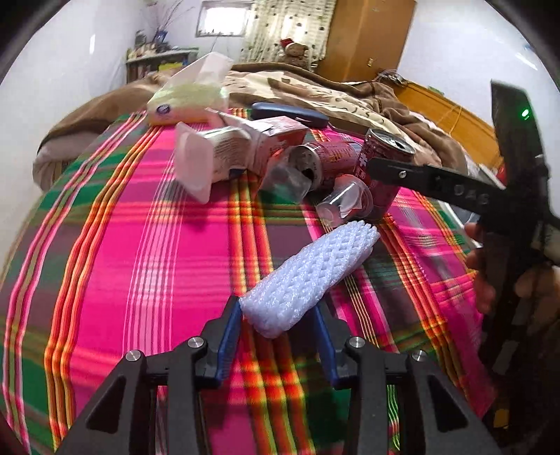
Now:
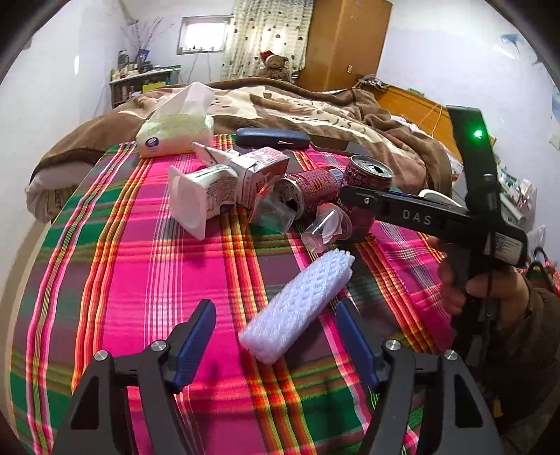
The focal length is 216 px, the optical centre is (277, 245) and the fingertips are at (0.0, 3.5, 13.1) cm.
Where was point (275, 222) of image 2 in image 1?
[288, 191]
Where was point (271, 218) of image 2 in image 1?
[283, 187]
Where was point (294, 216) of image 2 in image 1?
[309, 186]
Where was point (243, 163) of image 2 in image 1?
[257, 126]
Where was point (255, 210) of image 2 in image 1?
[267, 176]
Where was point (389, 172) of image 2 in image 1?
[411, 148]
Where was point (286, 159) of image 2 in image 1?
[304, 129]
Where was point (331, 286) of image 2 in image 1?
[353, 261]
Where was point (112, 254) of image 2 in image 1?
[107, 214]
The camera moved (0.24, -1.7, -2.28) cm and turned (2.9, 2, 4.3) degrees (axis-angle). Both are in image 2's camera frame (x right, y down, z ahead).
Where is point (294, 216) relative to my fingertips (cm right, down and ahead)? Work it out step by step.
Same point in image 1: (309, 186)
Lens distortion: too large to triangulate
Estimated depth ≈ 22.0 cm
Right of the camera = (x - centre x) * depth / focal length = (294 - 277) * 22.0 / 216 = 1.7 cm
Down from the camera = (y - centre y) * depth / focal length = (216 - 245) * 22.0 / 216 = -3.0 cm
From the fingertips = (right, down, depth) - fingertips = (1.7, -3.0, 22.0) - (0.0, 3.5, 13.1) = (1.7, -6.5, 8.9) cm
Between the fingers? no
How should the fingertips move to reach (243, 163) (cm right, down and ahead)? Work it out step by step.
Same point in image 1: (257, 126)
Lens distortion: too large to triangulate
Estimated depth ≈ 21.6 cm
Right of the camera ≈ -3.7 cm
Down from the camera ≈ -8.8 cm
From the fingertips = (right, down, depth) - fingertips = (-3.7, -8.8, 21.6) - (0.0, 3.5, 13.1) = (-3.7, -12.3, 8.5) cm
Between the fingers? no
